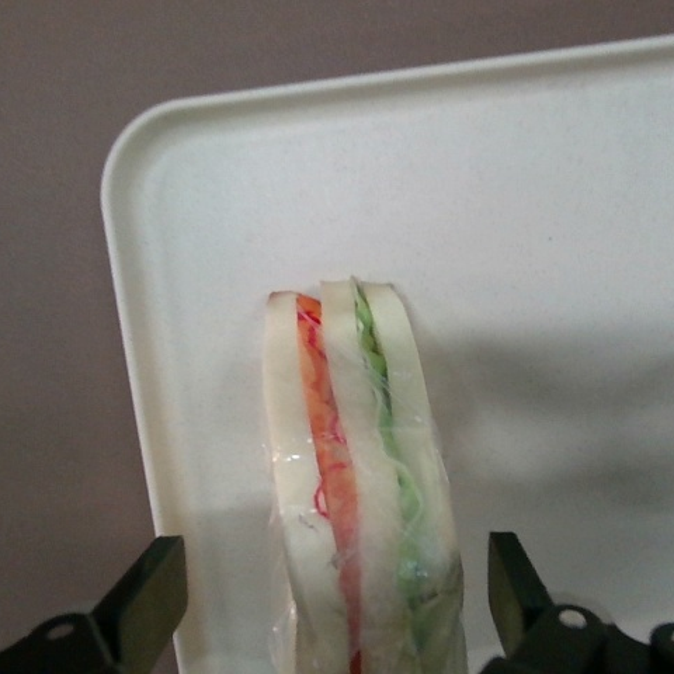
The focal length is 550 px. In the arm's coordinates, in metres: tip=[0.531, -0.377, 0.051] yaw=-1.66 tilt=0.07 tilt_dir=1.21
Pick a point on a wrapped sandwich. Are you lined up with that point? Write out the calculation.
Wrapped sandwich: at (362, 479)
Spot straight below the gripper: (333, 519)
Gap right in the image ≈ 0.009 m
Gap up in the image ≈ 0.018 m
Image right, in the arm's axes = (cos(yaw), sin(yaw)) = (cos(-1.66), sin(-1.66)) = (-0.089, -0.996)
Image up, in the arm's axes = (-sin(yaw), cos(yaw)) = (0.996, -0.089)
Move = gap right × image right + gap up × image up = 0.009 × (-0.089, -0.996) + 0.018 × (0.996, -0.089) = (0.017, -0.011) m
Goal = tip + move = (0.531, -0.377) + (0.017, -0.011) = (0.548, -0.388) m
Distance to move = √(0.017² + (-0.011)²) = 0.02025 m
Lined up (within 0.02 m)? 0.02025 ≥ 0.02, so no
